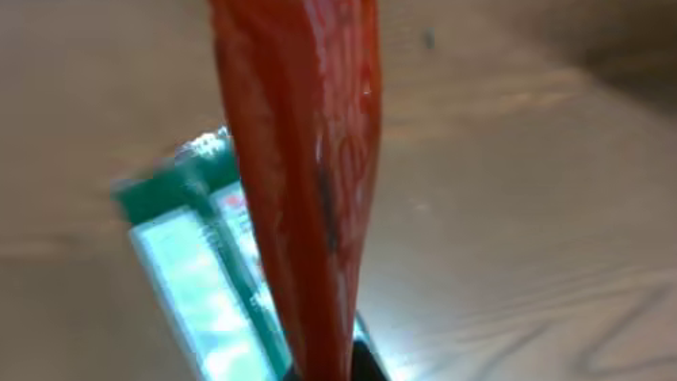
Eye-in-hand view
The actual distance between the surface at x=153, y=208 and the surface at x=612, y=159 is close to 38.4 centimeters.
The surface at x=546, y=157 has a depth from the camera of 37.3 centimeters.
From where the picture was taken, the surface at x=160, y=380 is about 34.8 centimeters away.
